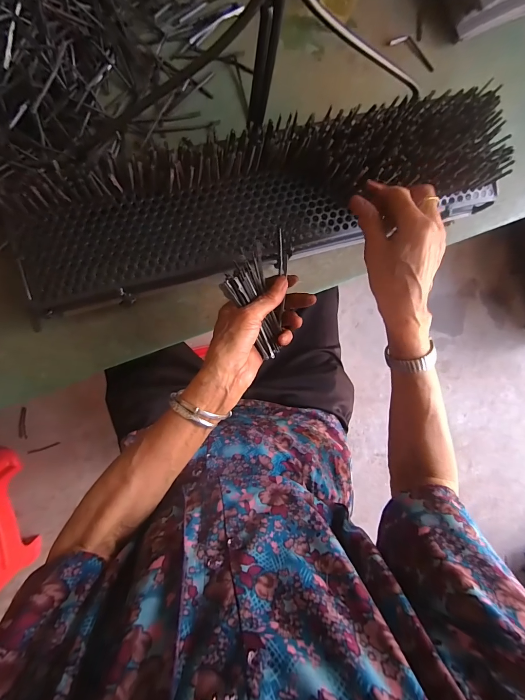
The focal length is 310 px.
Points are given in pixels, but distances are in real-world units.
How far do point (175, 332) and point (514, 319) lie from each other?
1396mm

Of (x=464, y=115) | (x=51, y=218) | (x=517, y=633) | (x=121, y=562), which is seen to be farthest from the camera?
(x=464, y=115)

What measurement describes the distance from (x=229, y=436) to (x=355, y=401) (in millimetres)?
803

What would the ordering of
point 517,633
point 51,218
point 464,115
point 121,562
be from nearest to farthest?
point 517,633, point 121,562, point 51,218, point 464,115

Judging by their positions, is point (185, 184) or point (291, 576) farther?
point (185, 184)

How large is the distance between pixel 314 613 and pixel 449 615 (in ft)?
0.317

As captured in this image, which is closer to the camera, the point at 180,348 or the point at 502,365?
the point at 180,348

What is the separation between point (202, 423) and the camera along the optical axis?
0.311 metres

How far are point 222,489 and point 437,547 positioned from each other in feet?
0.660

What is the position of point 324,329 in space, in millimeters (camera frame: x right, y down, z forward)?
(122, -44, 627)

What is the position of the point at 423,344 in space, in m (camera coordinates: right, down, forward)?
(0.166, -0.007, 0.329)

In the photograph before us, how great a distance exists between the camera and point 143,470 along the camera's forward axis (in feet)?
0.995

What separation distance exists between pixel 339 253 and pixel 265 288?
0.193m

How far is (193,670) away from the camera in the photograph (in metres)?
0.179

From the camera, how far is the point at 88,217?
13.42 inches

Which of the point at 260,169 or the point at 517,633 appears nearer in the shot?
the point at 517,633

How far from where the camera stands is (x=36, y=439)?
972 mm

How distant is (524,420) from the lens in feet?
4.282

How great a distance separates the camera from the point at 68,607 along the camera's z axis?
0.786 ft

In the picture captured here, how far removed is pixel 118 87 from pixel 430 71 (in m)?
0.473

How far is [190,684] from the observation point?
0.172 metres

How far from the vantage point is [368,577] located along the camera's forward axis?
27.2 centimetres

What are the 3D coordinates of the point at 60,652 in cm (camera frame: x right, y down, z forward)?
(-13.8, 20.5, 20.7)
